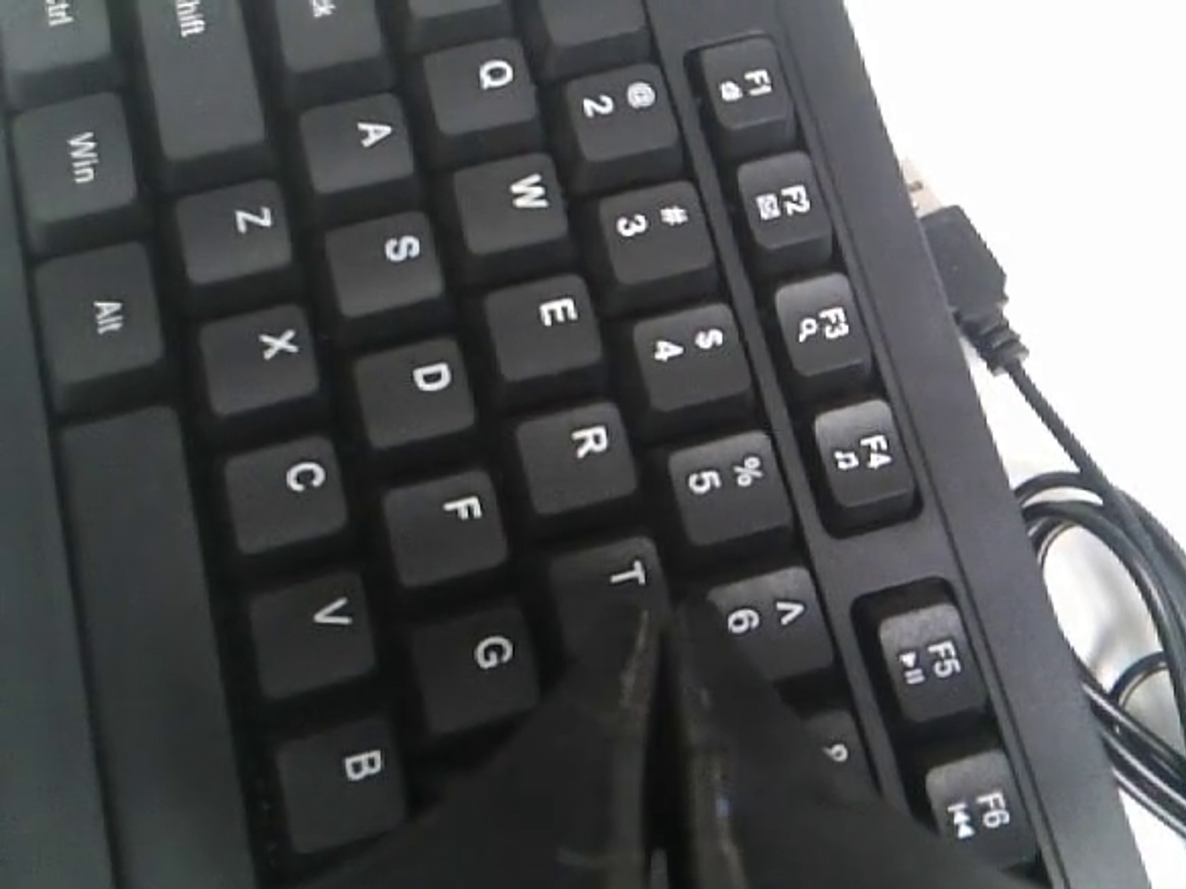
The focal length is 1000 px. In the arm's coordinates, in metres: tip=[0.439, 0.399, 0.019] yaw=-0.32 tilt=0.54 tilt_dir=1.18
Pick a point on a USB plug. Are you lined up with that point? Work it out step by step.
USB plug: pixel (957, 253)
Going straight down, the gripper lands at: (657, 723)
Error right in the picture ≈ 0.048 m
Error up in the picture ≈ 0.072 m
Picture right, in the arm's axes = (cos(yaw), sin(yaw)) = (cos(-0.32), sin(-0.32)) = (0.949, -0.315)
Picture up, in the arm's axes = (-sin(yaw), cos(yaw)) = (0.315, 0.949)
Move = error right · picture right + error up · picture up = 0.048 · (0.949, -0.315) + 0.072 · (0.315, 0.949) = (0.068, 0.053) m
New position = tip + move = (0.439, 0.399) + (0.068, 0.053) = (0.507, 0.452) m
Distance to move = √(0.068² + 0.053²) = 0.086 m
Lined up (within 0.02 m)? 0.086 ≥ 0.02, so no
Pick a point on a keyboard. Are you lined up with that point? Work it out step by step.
Keyboard: pixel (418, 385)
Going straight down, the gripper lands at: (657, 723)
Error right in the picture ≈ -0.032 m
Error up in the picture ≈ 0.044 m
Picture right, in the arm's axes = (cos(yaw), sin(yaw)) = (cos(-0.32), sin(-0.32)) = (0.949, -0.315)
Picture up, in the arm's axes = (-sin(yaw), cos(yaw)) = (0.315, 0.949)
Move = error right · picture right + error up · picture up = -0.032 · (0.949, -0.315) + 0.044 · (0.315, 0.949) = (-0.017, 0.052) m
New position = tip + move = (0.439, 0.399) + (-0.017, 0.052) = (0.422, 0.451) m
Distance to move = √((-0.017)² + 0.052²) = 0.055 m
Lined up (within 0.02 m)? 0.055 ≥ 0.02, so no
